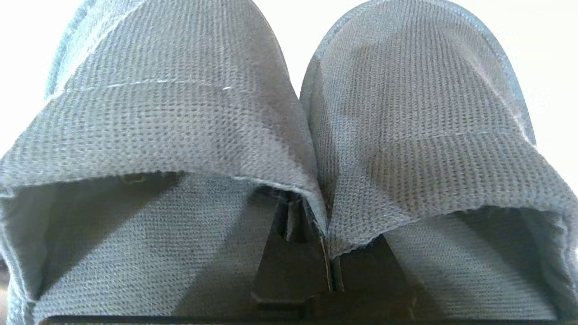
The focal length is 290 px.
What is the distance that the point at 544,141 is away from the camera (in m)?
0.411

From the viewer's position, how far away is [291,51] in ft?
1.338
